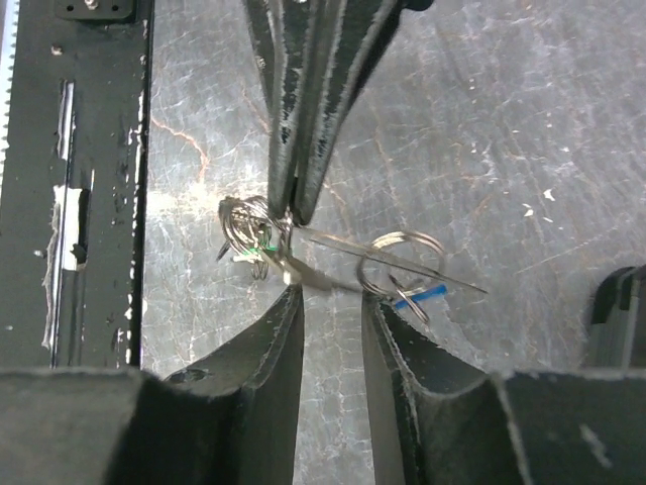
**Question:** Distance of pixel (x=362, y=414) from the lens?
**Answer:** 34.7 centimeters.

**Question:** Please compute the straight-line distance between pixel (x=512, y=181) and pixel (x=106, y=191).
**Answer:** 35.1 centimeters.

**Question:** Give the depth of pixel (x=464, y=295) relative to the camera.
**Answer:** 36.1 centimeters.

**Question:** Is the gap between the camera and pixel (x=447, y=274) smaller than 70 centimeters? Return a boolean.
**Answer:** True

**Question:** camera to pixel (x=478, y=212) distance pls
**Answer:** 37.3 centimeters.

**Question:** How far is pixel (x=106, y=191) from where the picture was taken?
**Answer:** 37.8 centimeters.

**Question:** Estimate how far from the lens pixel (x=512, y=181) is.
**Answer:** 37.7 centimeters.

